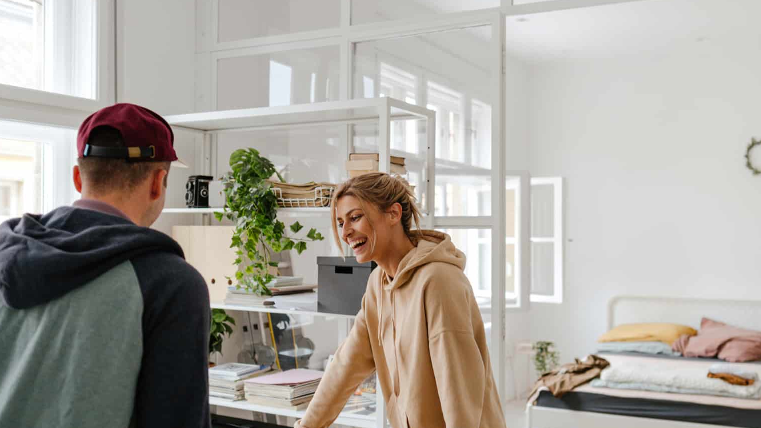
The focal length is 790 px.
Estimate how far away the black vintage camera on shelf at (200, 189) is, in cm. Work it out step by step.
Edge pixels: (199, 175), (199, 208)
Actual size ~ 14.5 cm
Size in pixels = 208 - 175 = 33 px
Distance = focal length * actual size / size in pixels = 790 * 14.5 / 33 = 347.1 cm
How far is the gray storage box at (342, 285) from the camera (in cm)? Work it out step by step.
Edge pixels: (317, 265), (376, 265)
Actual size ~ 21.8 cm
Size in pixels = 376 - 317 = 59 px
Distance = focal length * actual size / size in pixels = 790 * 21.8 / 59 = 291.9 cm
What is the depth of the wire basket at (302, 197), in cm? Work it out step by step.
Edge pixels: (272, 190), (333, 190)
Actual size ~ 23.9 cm
Size in pixels = 333 - 272 = 61 px
Distance = focal length * actual size / size in pixels = 790 * 23.9 / 61 = 309.5 cm
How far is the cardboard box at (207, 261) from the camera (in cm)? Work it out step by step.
Edge pixels: (212, 225), (212, 303)
Actual size ~ 33.6 cm
Size in pixels = 303 - 225 = 78 px
Distance = focal length * actual size / size in pixels = 790 * 33.6 / 78 = 340.3 cm
